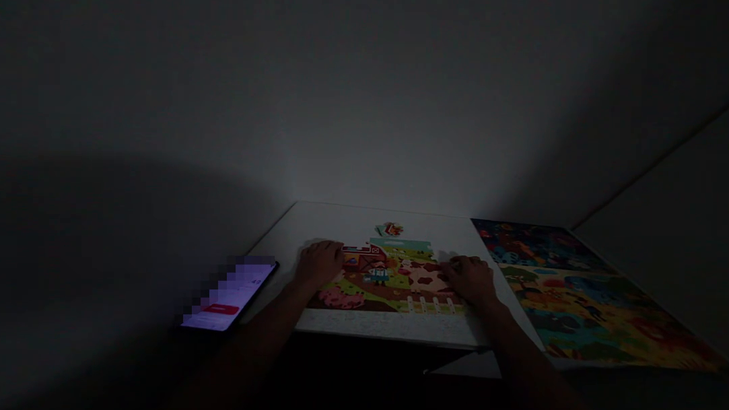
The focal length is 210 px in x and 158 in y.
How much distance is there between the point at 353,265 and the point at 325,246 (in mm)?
82

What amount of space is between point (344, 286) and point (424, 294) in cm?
15.6

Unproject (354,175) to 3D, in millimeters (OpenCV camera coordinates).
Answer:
(-29, -121, 697)

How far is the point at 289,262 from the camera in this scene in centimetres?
43.9

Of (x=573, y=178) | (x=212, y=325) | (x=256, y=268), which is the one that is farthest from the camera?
(x=573, y=178)

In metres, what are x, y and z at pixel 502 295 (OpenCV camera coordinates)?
(0.277, 0.242, 0.380)

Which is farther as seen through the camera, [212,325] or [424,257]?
[424,257]

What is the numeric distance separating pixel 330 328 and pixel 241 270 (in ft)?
0.66

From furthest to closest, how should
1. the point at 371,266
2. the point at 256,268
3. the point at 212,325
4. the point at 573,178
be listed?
the point at 573,178 → the point at 371,266 → the point at 256,268 → the point at 212,325

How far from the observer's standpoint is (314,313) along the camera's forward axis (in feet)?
1.10

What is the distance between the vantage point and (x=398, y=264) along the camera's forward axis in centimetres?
45.0

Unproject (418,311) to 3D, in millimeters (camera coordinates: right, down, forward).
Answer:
(94, 251, 342)

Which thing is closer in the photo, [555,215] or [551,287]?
[551,287]

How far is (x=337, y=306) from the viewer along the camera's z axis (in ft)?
1.15

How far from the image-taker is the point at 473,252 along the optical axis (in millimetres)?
504

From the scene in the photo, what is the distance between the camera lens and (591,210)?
0.58m

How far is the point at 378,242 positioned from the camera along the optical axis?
0.52 meters

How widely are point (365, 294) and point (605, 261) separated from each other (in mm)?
664

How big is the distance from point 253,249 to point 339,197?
1.069 feet

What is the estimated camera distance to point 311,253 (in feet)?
1.36

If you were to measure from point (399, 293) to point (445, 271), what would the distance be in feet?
0.42

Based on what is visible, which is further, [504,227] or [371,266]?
[504,227]

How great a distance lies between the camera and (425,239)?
543mm
